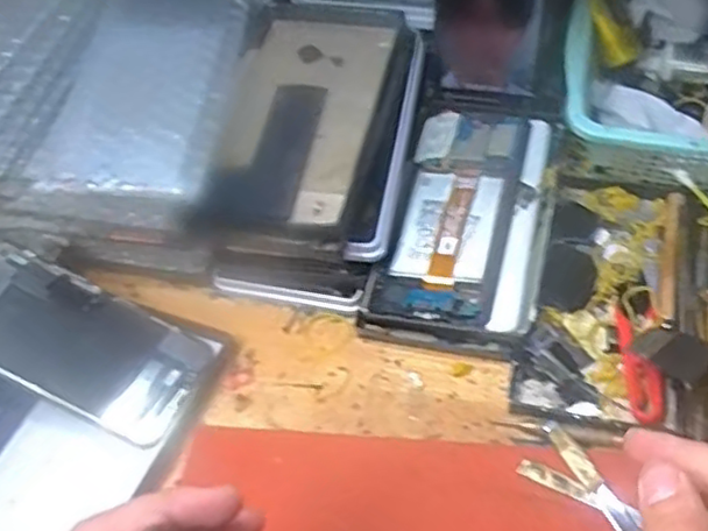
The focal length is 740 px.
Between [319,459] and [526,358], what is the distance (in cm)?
13.2

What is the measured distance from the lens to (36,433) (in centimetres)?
44.4

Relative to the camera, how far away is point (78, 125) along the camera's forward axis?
1.459ft

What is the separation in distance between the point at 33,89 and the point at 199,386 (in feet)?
0.640

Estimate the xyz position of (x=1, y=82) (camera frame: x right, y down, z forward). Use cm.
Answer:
(-19.1, -10.1, 44.6)

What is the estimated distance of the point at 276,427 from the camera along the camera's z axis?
1.445ft

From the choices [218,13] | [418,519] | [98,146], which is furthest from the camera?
[218,13]

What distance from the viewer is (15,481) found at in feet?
1.423

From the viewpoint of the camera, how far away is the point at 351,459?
1.360 ft

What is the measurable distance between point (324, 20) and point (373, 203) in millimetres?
149

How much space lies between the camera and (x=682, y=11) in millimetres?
509

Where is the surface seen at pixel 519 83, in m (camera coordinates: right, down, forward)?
(0.114, -0.124, 0.501)

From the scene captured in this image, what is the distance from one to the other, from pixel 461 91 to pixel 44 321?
0.302 m

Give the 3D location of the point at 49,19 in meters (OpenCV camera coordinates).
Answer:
(-0.174, -0.143, 0.466)

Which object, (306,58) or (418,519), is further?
(306,58)

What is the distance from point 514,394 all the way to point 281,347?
0.147m

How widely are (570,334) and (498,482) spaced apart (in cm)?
10.3

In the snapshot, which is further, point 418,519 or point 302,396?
point 302,396

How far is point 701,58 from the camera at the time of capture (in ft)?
1.609

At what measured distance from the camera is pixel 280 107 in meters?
0.479

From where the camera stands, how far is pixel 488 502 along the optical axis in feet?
1.274

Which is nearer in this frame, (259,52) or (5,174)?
(5,174)

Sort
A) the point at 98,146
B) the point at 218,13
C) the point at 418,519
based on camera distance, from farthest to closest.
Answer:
the point at 218,13 > the point at 98,146 > the point at 418,519
